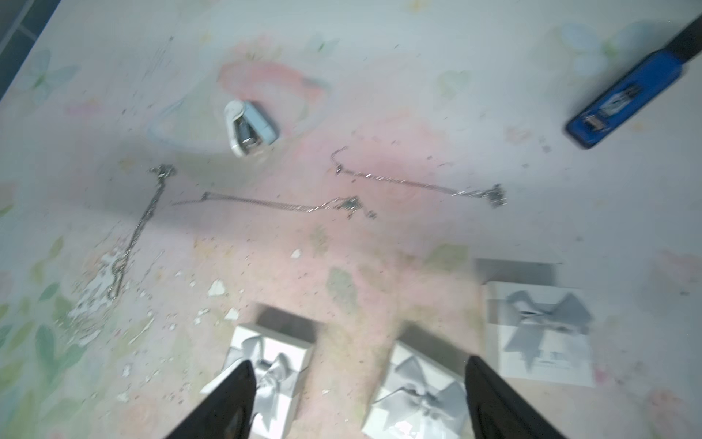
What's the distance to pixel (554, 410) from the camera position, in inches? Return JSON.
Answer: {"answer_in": 8.8}
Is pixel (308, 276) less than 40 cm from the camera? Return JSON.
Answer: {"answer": true}
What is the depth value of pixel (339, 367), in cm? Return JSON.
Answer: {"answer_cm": 25.5}
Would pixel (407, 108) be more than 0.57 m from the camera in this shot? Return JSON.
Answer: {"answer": false}
